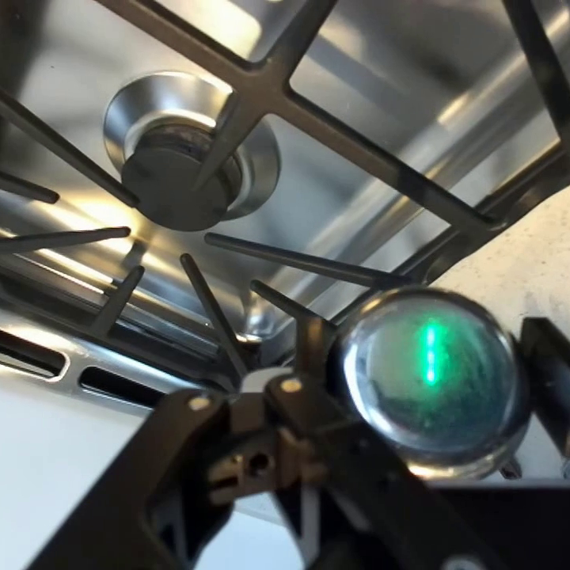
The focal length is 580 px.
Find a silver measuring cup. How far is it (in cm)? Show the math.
Pixel: (404, 397)
Edge pixels: (366, 304), (511, 454)
Size in pixels = √((511 − 366)² + (454 − 304)²) = 209 px
Real size ≈ 5.4 cm
Distance from the camera = focal length × real size / size in pixels = 580 × 5.4 / 209 = 15.0 cm
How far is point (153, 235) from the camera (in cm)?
39.8
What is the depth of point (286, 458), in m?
0.117
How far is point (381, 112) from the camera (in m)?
0.312
